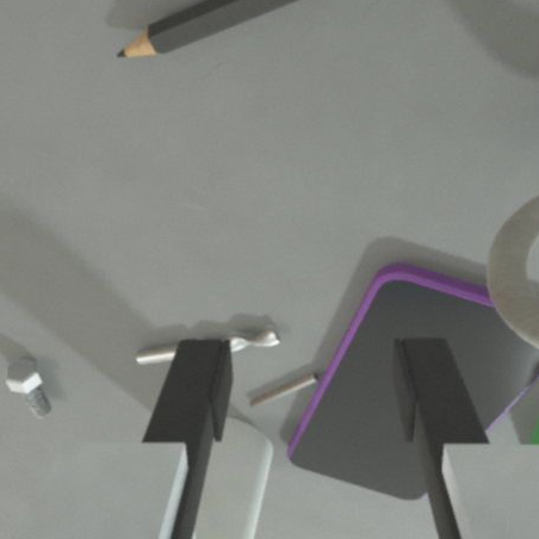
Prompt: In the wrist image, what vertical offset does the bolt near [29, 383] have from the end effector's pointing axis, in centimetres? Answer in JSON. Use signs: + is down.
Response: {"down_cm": 10}

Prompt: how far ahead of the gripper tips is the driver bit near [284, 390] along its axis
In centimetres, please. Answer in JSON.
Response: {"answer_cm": 11}

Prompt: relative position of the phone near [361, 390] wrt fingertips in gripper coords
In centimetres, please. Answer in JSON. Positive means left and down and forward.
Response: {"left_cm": -2, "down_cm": 8, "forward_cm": 10}

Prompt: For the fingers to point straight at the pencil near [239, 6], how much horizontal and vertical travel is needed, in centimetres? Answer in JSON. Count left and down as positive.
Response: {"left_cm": 2, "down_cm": -8}

